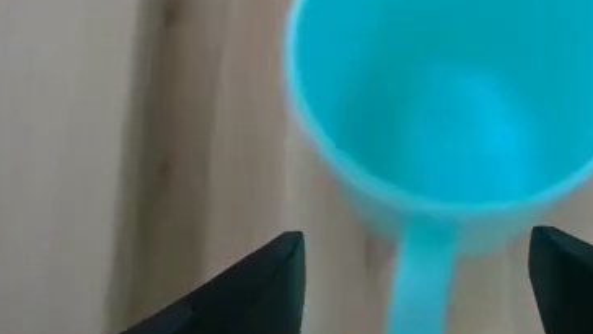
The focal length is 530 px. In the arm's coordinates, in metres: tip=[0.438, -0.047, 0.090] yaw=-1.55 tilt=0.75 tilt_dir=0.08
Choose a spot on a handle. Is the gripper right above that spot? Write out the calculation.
Handle: pixel (421, 287)
Going straight down, the gripper lands at: (414, 266)
Gap right in the picture: about 0.001 m
Gap up in the picture: about -0.005 m
Picture right, in the arm's axes = (cos(yaw), sin(yaw)) = (cos(-1.55), sin(-1.55)) = (0.021, -1.000)
Picture up, in the arm's axes = (-sin(yaw), cos(yaw)) = (1.000, 0.021)
Move = gap right * picture right + gap up * picture up = 0.001 * (0.021, -1.000) + (-0.005) * (1.000, 0.021) = (-0.005, -0.001) m
Goal = tip + move = (0.438, -0.047) + (-0.005, -0.001) = (0.433, -0.048) m
Distance to move = sqrt((-0.005)^2 + (-0.001)^2) = 0.005 m
Lined up (within 0.02 m)? 0.005 < 0.02, so yes
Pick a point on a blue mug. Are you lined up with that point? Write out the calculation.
Blue mug: pixel (468, 59)
Going straight down, the gripper lands at: (414, 266)
Gap right in the picture: about 0.024 m
Gap up in the picture: about 0.084 m
Picture right, in the arm's axes = (cos(yaw), sin(yaw)) = (cos(-1.55), sin(-1.55)) = (0.021, -1.000)
Picture up, in the arm's axes = (-sin(yaw), cos(yaw)) = (1.000, 0.021)
Move = gap right * picture right + gap up * picture up = 0.024 * (0.021, -1.000) + 0.084 * (1.000, 0.021) = (0.085, -0.022) m
Goal = tip + move = (0.438, -0.047) + (0.085, -0.022) = (0.523, -0.069) m
Distance to move = sqrt(0.085^2 + (-0.022)^2) = 0.088 m
Lined up (within 0.02 m)? 0.088 >= 0.02, so no
